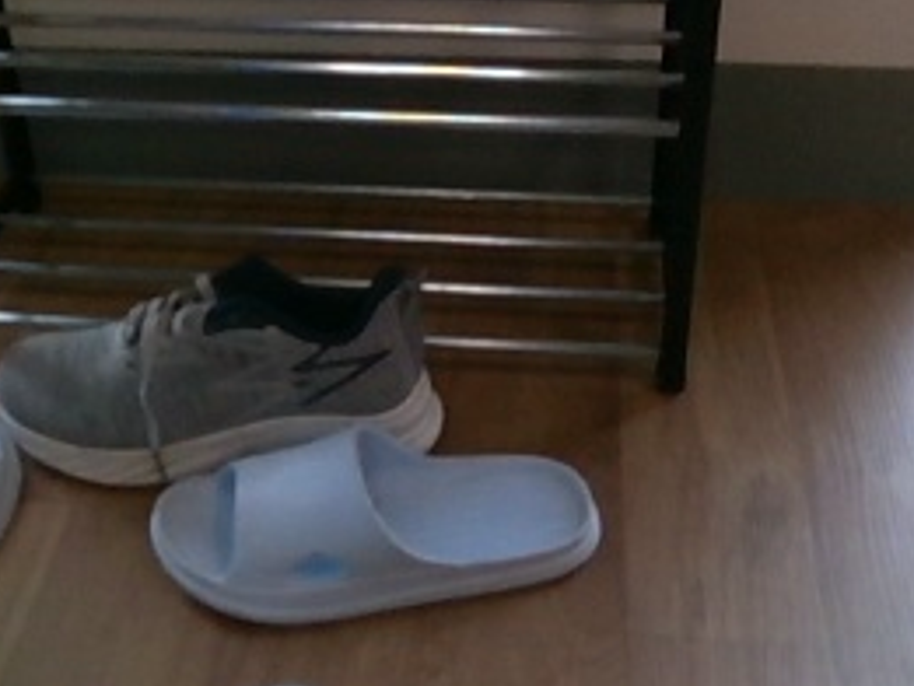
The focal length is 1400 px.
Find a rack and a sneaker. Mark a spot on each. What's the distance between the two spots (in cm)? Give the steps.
Rack: pixel (502, 229), depth ≈ 106.3 cm
Sneaker: pixel (253, 362), depth ≈ 78.5 cm
Gap in the image plane ≈ 16.7 cm
Depth gap = 106.3 − 78.5 = 27.8 cm
Total distance = √(gap in the image plane² + depth gap²) = √(16.7² + 27.8²) = 32.4 cm
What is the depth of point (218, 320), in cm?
78.7
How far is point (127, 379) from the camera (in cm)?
78.3
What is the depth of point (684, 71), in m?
0.804
